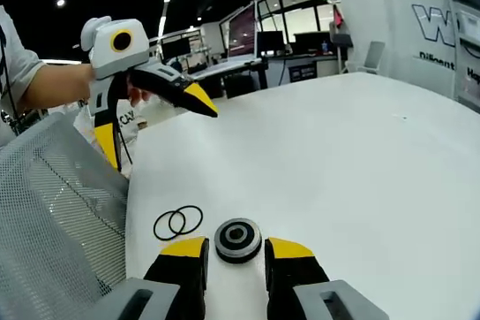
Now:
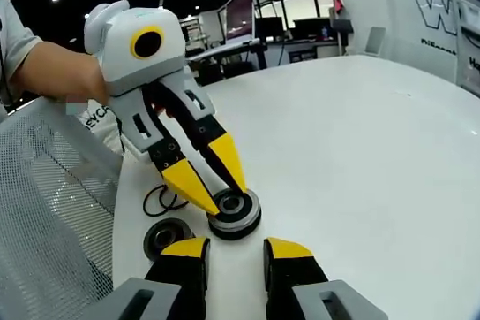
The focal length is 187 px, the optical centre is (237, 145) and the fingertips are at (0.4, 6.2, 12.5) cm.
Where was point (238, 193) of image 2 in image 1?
[242, 224]
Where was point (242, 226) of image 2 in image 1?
[245, 253]
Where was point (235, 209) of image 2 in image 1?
[239, 239]
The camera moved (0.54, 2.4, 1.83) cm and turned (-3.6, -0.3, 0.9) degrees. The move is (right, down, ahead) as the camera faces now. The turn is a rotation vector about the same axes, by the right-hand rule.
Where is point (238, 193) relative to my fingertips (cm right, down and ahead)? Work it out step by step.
Same point in image 1: (242, 224)
Lens distortion: too large to triangulate
Depth by eye ≈ 14.2 cm
Right of the camera = (x − centre x) × depth / focal length = (238 − 237) × 14.2 / 187 = 0.1 cm
Down from the camera = (y − centre y) × depth / focal length = (193 − 145) × 14.2 / 187 = 3.6 cm
From the fingertips = (right, down, depth) − fingertips = (0.1, 3.6, 14.2) − (0.4, 6.2, 12.5) = (-0.3, -2.6, 1.7) cm
Is that point where the fingertips would close? no
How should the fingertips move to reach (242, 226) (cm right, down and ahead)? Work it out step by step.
Same point in image 1: (245, 253)
Lens distortion: too large to triangulate
Depth by eye ≈ 12.2 cm
Right of the camera ≈ 0.3 cm
Down from the camera ≈ 5.6 cm
From the fingertips = (right, down, depth) − fingertips = (0.3, 5.6, 12.2) − (0.4, 6.2, 12.5) = (-0.1, -0.6, -0.3) cm
Is that point where the fingertips would close? yes
